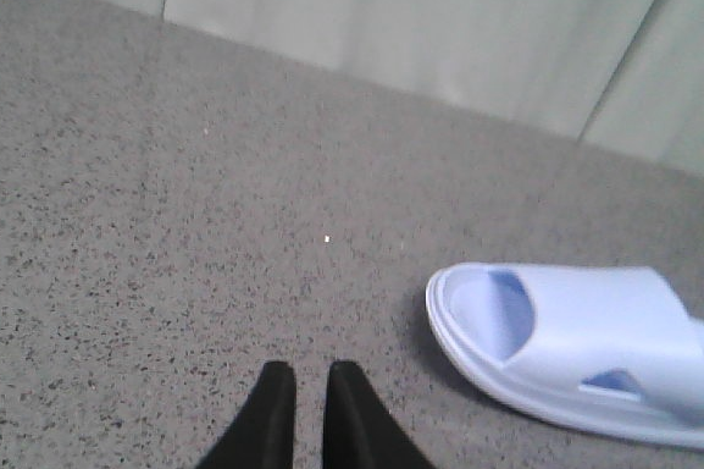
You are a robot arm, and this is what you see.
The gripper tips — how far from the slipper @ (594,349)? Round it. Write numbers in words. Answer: Twenty-two centimetres.
